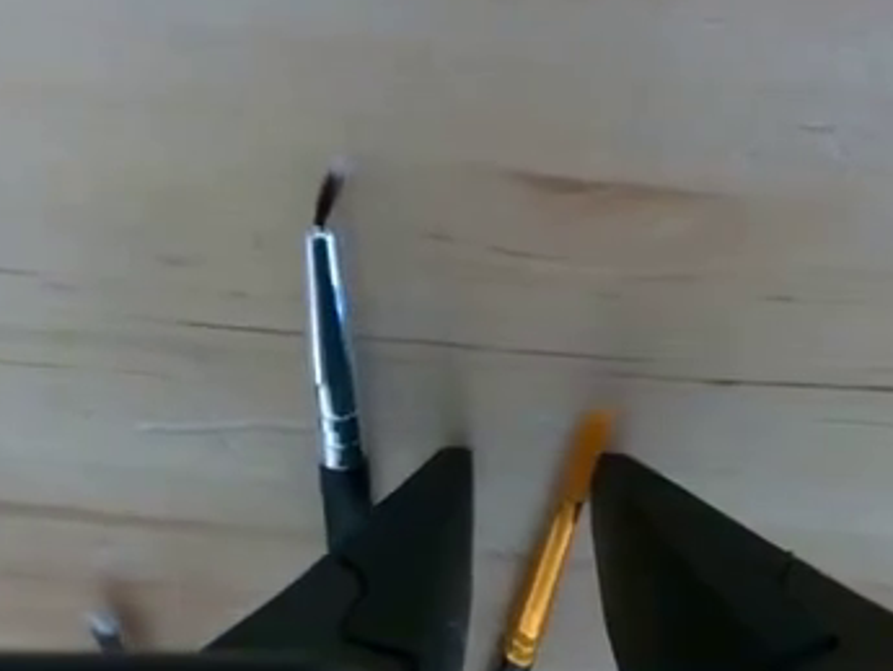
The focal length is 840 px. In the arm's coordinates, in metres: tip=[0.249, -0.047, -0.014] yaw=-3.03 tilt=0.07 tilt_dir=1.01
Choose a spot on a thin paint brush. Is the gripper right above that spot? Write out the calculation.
Thin paint brush: pixel (539, 571)
Going straight down, the gripper lands at: (536, 478)
Gap right in the image ≈ 0.001 m
Gap up in the image ≈ -0.015 m
Image right, in the arm's axes = (cos(yaw), sin(yaw)) = (cos(-3.03), sin(-3.03)) = (-0.994, -0.111)
Image up, in the arm's axes = (-sin(yaw), cos(yaw)) = (0.111, -0.994)
Move = gap right × image right + gap up × image up = 0.001 × (-0.994, -0.111) + (-0.015) × (0.111, -0.994) = (-0.003, 0.015) m
Goal = tip + move = (0.249, -0.047) + (-0.003, 0.015) = (0.246, -0.032) m
Distance to move = √((-0.003)² + 0.015²) = 0.015 m
Lined up (within 0.02 m)? 0.015 < 0.02, so yes
